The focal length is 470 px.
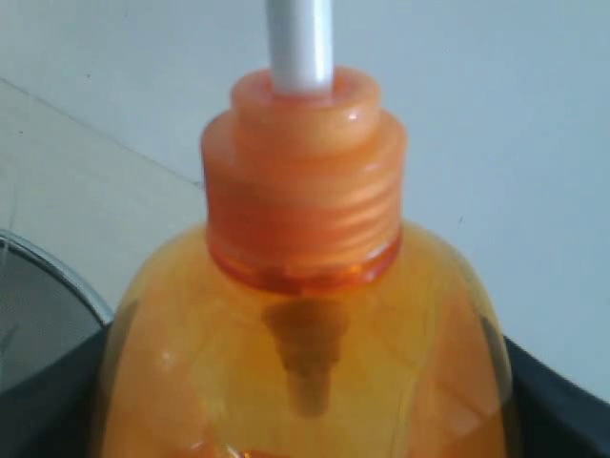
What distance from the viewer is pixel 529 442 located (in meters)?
0.071

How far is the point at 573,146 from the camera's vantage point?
1.130ft

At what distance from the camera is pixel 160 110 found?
417 mm

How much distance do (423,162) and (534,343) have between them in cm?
20.6

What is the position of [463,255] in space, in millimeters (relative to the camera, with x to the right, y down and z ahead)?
(138, 39, 405)

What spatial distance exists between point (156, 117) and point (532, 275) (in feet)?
1.161

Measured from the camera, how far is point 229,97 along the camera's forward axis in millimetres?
394

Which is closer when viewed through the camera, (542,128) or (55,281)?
(55,281)

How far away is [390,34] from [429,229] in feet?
0.533

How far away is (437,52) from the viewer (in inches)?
13.24

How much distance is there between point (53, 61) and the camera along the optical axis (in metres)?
0.421

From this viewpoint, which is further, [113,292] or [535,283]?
[535,283]

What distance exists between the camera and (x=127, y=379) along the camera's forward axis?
9.3 cm

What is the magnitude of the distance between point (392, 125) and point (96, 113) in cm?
26.9

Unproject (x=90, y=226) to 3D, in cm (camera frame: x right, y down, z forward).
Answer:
(-16.0, 1.3, 35.5)

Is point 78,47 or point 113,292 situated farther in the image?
point 78,47

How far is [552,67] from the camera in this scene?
32.3 centimetres
